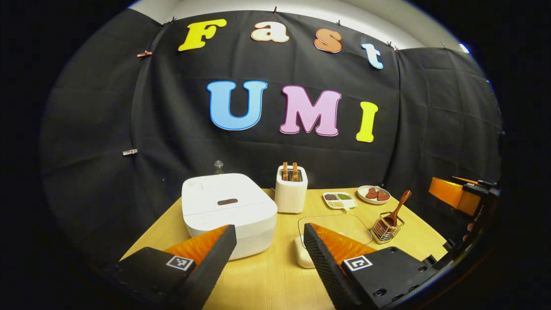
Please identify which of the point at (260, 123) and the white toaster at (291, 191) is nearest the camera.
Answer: The white toaster at (291, 191).
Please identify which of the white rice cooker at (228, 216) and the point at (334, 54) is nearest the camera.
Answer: The white rice cooker at (228, 216).
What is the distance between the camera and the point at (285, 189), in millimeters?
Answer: Approximately 573 millimeters.
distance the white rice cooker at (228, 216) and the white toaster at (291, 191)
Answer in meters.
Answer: Approximately 0.321 meters.
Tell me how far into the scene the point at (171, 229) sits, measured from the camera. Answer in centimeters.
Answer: Approximately 39.9 centimeters.
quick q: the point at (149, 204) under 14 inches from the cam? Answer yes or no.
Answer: No.
